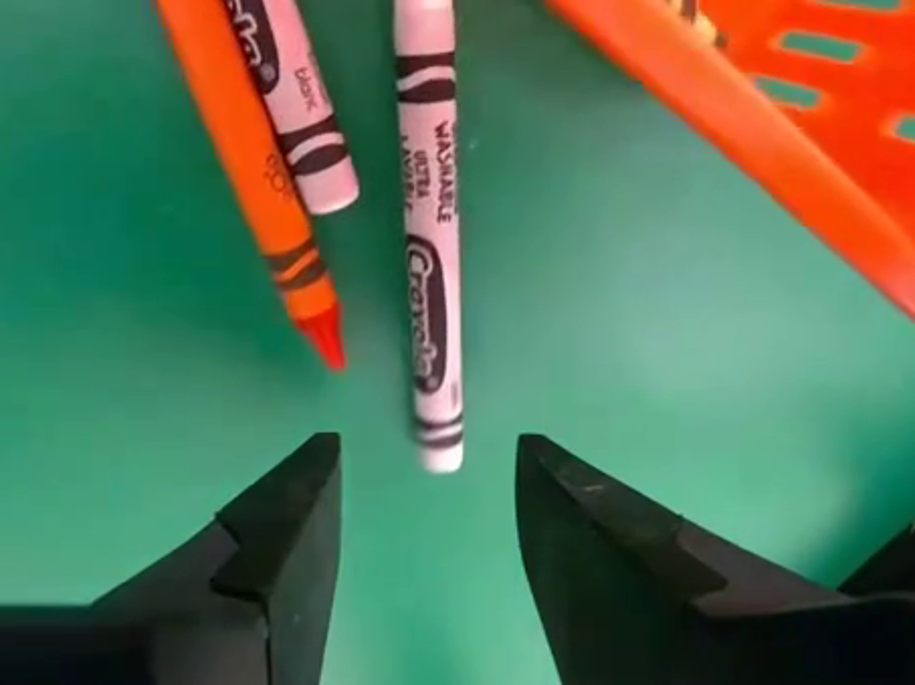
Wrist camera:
### How far forward along the approach axis does the thin white paper-wrapped crayon seen at x=425, y=223 sit relative to the gripper's fingertips?
0.8 centimetres.

### I need to center on the orange plastic basket seen at x=831, y=122. Shift left or right?
Right.

### What translation, sideways and vertical only, points the jaws at the thin white paper-wrapped crayon seen at x=425, y=223?
0.3 centimetres left and 3.9 centimetres up.

### Up or down, and how much, to bring the fingers in line with the orange plastic basket seen at x=831, y=122 in the wrist camera picture?
5.5 centimetres up.

